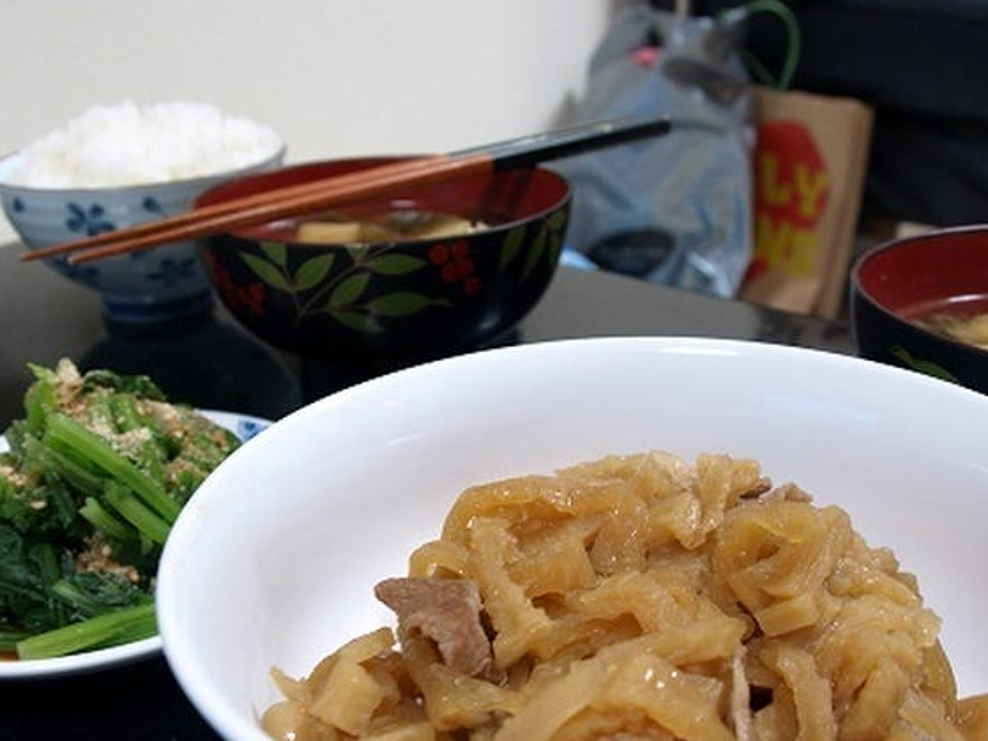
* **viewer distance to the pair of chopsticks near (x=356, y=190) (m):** 0.60
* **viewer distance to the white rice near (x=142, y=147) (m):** 0.70
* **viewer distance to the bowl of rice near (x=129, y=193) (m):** 0.66
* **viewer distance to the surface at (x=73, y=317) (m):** 0.69
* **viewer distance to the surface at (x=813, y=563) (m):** 0.43
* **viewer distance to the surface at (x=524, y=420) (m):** 0.48
